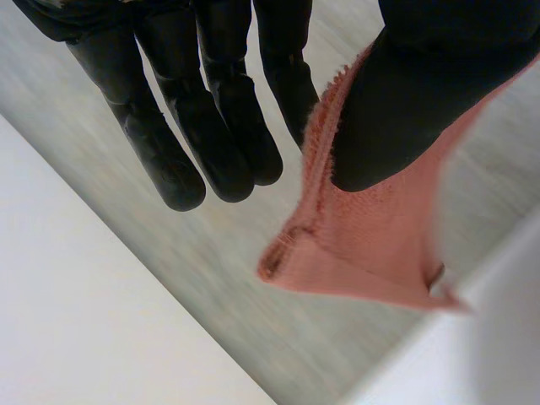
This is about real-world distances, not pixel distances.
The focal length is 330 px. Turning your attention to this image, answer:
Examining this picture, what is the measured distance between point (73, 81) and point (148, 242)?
37.0cm

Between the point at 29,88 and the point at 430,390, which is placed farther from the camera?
the point at 29,88

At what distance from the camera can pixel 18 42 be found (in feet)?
2.267

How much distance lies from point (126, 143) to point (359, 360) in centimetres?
61.7

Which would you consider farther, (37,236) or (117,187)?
(117,187)

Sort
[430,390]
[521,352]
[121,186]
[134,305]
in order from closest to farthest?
[521,352] < [430,390] < [134,305] < [121,186]

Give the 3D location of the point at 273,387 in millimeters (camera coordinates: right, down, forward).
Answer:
(6, 346, 625)

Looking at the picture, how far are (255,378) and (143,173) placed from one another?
45.4 centimetres

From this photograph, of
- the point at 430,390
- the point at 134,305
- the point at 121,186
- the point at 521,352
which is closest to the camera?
the point at 521,352

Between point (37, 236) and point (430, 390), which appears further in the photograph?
point (37, 236)

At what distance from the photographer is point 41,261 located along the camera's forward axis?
540mm

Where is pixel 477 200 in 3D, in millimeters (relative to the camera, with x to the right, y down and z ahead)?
(377, -9, 598)

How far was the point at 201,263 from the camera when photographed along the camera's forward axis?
642 millimetres

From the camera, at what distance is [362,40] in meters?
0.624

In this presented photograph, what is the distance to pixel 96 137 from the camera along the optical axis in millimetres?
669

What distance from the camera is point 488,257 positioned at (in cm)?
59.1

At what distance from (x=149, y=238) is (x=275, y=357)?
334 millimetres

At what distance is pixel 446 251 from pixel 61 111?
2.647ft

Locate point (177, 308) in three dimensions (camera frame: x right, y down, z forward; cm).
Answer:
(-17.5, 19.4, 62.2)

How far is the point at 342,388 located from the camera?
61.3cm

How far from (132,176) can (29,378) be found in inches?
14.44

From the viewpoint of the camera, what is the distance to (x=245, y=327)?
0.631 metres

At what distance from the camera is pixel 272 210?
2.074 ft
